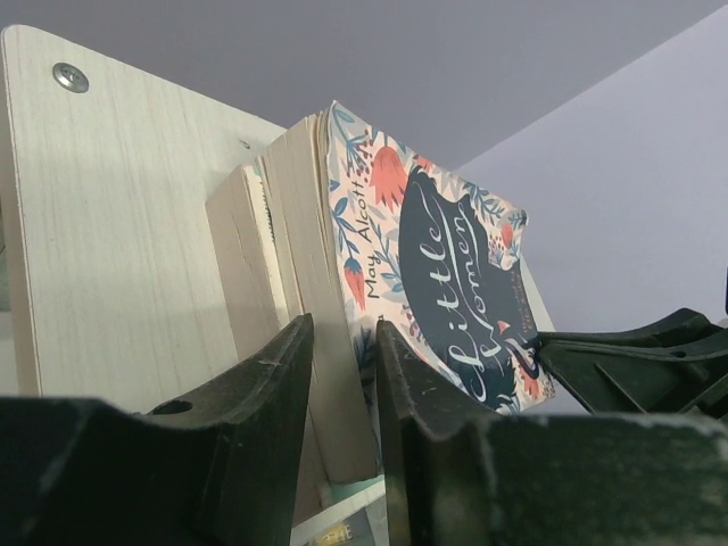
The left-right offset of the cover at 428,243 with respect to the end effector is 4 cm to the right.
The cover at 428,243 sits 21 cm from the camera.
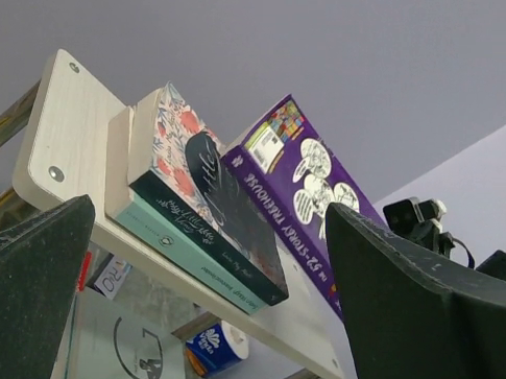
The left-right offset of the teal book at 126,208 with respect to the end effector is 6 cm to the left.
The teal book at 126,208 sits 28 cm from the camera.
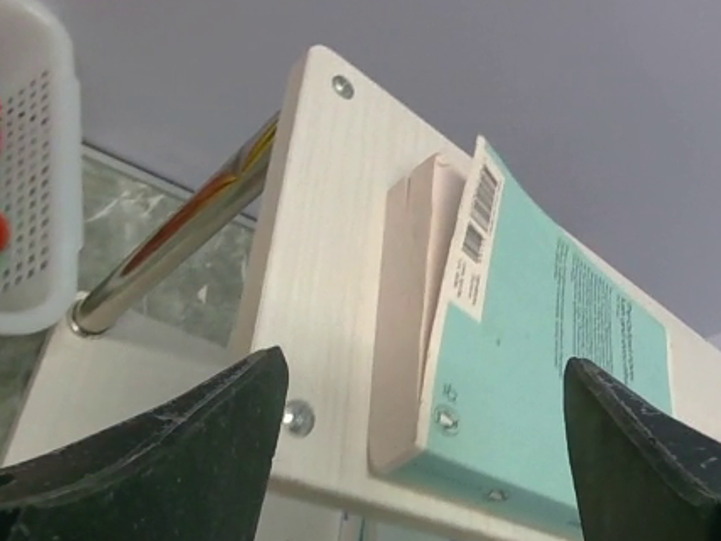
The left-right offset of the teal book at 524,303 with respect to the end effector is 4 cm to the right.
The teal book at 524,303 sits 28 cm from the camera.
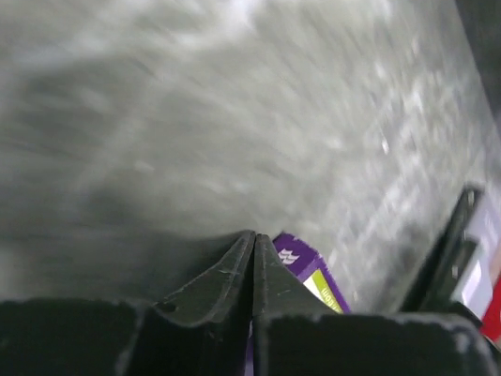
The left-right offset of the purple cover at 304,262 with respect to the end effector is 2 cm to the right.
The purple cover at 304,262 sits 15 cm from the camera.
